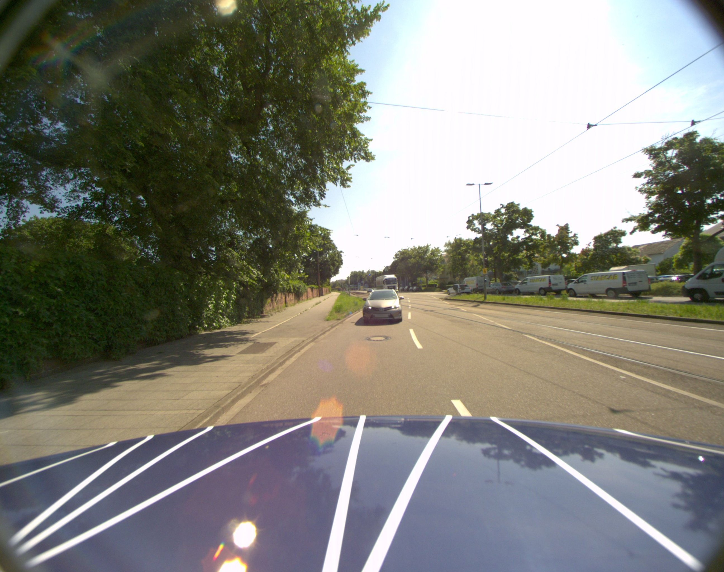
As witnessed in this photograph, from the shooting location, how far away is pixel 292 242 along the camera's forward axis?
8.83m

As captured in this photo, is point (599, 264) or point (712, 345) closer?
point (712, 345)

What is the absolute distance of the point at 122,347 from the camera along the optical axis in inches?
236

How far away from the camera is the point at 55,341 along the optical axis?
4648 millimetres

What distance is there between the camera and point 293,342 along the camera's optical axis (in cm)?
773

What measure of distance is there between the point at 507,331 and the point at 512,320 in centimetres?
261

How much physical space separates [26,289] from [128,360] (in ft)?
7.83

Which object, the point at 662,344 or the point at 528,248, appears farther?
the point at 528,248

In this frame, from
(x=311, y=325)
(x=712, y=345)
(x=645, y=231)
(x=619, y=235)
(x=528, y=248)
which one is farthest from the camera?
(x=619, y=235)

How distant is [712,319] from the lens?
25.6ft

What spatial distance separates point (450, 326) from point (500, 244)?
1326 inches

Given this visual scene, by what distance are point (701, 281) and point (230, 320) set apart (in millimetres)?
23865

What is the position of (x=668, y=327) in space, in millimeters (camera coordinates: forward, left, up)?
(7992, -9596, -1205)

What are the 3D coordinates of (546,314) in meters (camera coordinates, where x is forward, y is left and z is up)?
(12.07, -8.68, -1.23)

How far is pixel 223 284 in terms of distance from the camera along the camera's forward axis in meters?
11.1

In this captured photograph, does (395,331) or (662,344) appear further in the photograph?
(395,331)

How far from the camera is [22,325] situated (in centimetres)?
422

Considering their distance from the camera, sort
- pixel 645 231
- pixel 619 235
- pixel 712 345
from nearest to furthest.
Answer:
pixel 712 345
pixel 645 231
pixel 619 235

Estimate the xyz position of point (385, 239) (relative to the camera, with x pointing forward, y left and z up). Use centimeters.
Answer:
(2074, -176, 401)

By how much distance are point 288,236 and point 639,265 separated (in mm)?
52615

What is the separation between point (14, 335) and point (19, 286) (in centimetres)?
81

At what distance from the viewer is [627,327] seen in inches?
326

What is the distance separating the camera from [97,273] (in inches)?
212
